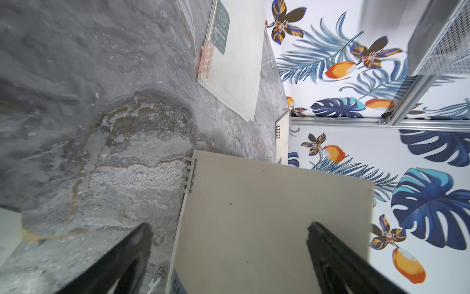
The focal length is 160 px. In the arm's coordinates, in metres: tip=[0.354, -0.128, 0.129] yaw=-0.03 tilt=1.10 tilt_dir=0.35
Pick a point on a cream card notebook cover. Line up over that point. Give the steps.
Cream card notebook cover: pixel (229, 70)
Spot straight below the gripper: (120, 189)
Offset right in the picture ≈ 0.179 m
Offset up in the picture ≈ 0.134 m
Picture right, in the arm's axes = (cos(yaw), sin(yaw)) = (cos(-0.03), sin(-0.03)) = (1.000, -0.030)
Picture up, in the arm's axes = (-sin(yaw), cos(yaw)) = (0.030, 1.000)
Move = offset right * picture right + offset up * picture up = 0.179 * (1.000, -0.030) + 0.134 * (0.030, 1.000) = (0.183, 0.129) m
Goal = tip + move = (0.354, -0.128) + (0.183, 0.129) = (0.537, 0.001) m
Length of the move = sqrt(0.183^2 + 0.129^2) = 0.224 m
Already lined up (within 0.02 m)? 0.224 >= 0.02, so no
